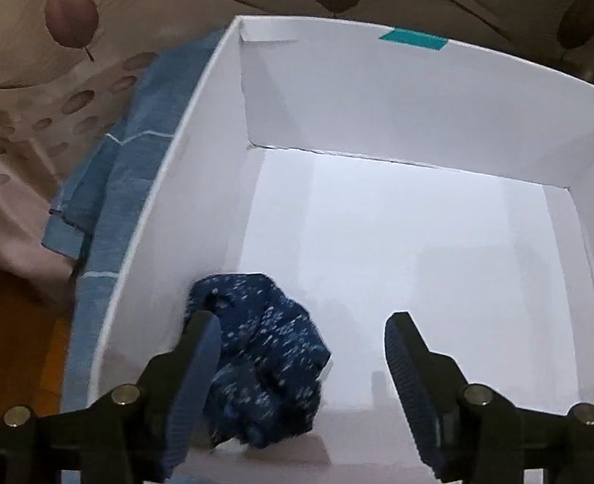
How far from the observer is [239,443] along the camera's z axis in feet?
0.617

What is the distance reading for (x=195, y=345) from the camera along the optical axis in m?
0.099

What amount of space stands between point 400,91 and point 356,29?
2.04 inches

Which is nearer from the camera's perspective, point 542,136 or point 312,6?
point 542,136

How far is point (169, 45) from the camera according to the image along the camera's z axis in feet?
1.291

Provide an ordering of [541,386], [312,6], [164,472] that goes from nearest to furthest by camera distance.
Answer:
[164,472] → [541,386] → [312,6]

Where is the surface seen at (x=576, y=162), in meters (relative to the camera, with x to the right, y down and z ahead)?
(0.226, -0.060, 0.248)

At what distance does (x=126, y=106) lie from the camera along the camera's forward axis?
436 millimetres

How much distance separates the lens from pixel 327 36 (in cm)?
19.5

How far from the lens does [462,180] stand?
0.278 metres

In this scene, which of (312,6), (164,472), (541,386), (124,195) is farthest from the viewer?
(312,6)

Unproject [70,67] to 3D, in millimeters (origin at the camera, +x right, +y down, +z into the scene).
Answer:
(-258, -192, 350)

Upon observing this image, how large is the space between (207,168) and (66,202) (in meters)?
0.303

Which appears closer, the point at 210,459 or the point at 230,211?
the point at 210,459

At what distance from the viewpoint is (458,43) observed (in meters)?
0.187

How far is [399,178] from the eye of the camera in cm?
27.4

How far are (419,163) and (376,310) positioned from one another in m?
0.119

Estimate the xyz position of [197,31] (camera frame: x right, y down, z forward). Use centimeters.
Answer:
(-11.5, -23.8, 38.4)

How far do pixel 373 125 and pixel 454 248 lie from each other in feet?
0.332

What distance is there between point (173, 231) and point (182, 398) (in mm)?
93

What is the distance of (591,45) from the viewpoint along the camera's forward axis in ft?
1.055

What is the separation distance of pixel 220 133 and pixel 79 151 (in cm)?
33.1
